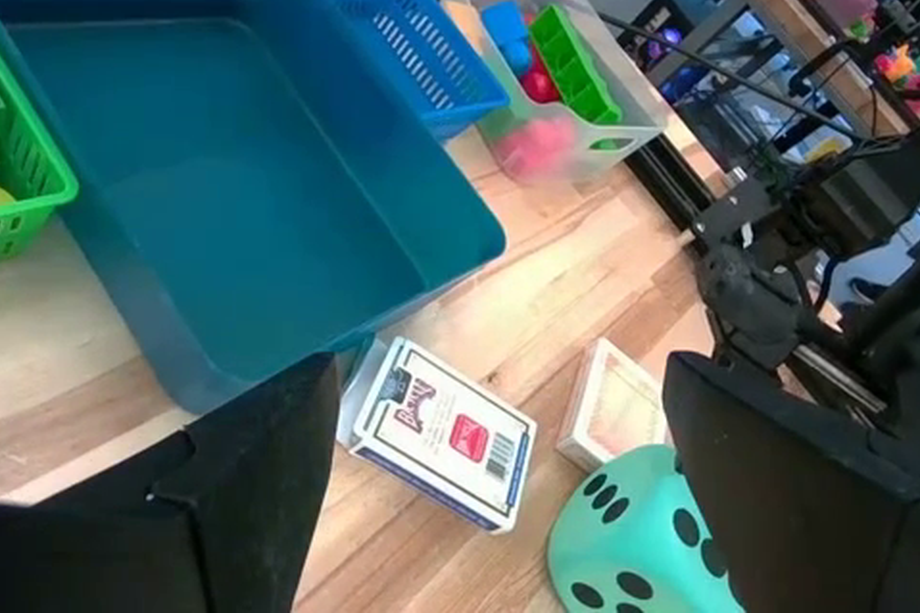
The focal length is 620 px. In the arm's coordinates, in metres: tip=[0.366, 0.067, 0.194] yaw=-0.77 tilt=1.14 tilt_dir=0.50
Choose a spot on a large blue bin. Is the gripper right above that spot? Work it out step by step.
Large blue bin: pixel (279, 216)
Where the gripper would land: (202, 607)
Error right in the image: about -0.011 m, after correcting for the viewing angle (in raw pixels, the point is right of the landing spot)
Error up in the image: about 0.201 m
Image right, in the arm's axes = (cos(yaw), sin(yaw)) = (cos(-0.77), sin(-0.77)) = (0.718, -0.696)
Image up, in the arm's axes = (-sin(yaw), cos(yaw)) = (0.696, 0.718)
Move = error right * image right + error up * image up = -0.011 * (0.718, -0.696) + 0.201 * (0.696, 0.718) = (0.132, 0.152) m
Goal = tip + move = (0.366, 0.067) + (0.132, 0.152) = (0.498, 0.219) m
Distance to move = sqrt(0.132^2 + 0.152^2) = 0.201 m
Lined up (within 0.02 m)? 0.201 >= 0.02, so no
